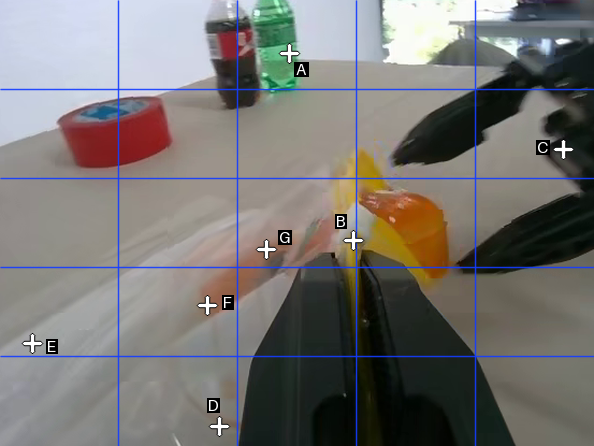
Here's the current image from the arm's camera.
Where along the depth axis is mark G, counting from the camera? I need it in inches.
10.4
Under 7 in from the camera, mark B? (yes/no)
yes
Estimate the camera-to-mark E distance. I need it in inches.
8.4
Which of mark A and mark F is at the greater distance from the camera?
mark A
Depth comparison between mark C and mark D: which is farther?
mark C
